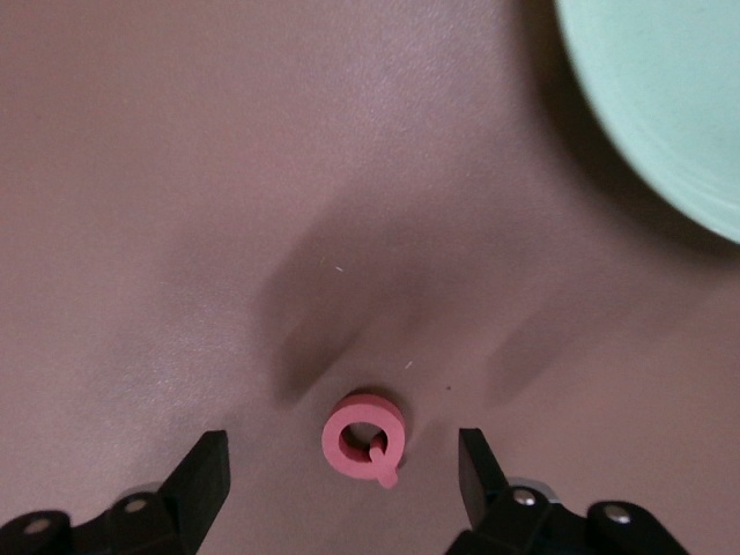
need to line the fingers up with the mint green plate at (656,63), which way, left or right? right
